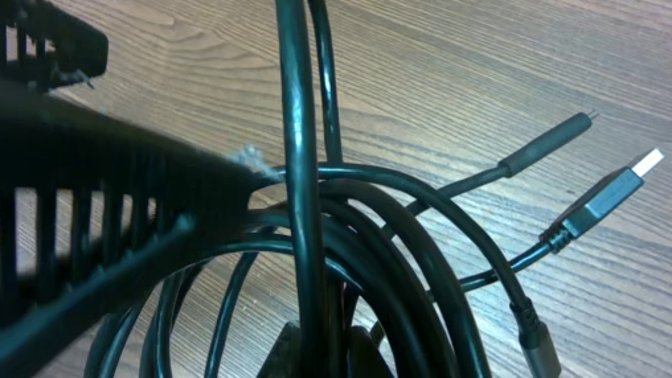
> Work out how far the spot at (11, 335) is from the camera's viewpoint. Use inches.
I'd say 2.6 inches.
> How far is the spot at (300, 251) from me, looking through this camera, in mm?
86 millimeters from the camera.
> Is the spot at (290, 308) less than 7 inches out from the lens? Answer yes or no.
no
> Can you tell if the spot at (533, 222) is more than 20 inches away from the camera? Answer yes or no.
no
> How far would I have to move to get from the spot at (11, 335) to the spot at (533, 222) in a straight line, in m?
0.360 meters or so.
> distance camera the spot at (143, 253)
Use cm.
The camera is 8.0 centimeters from the spot at (143, 253).
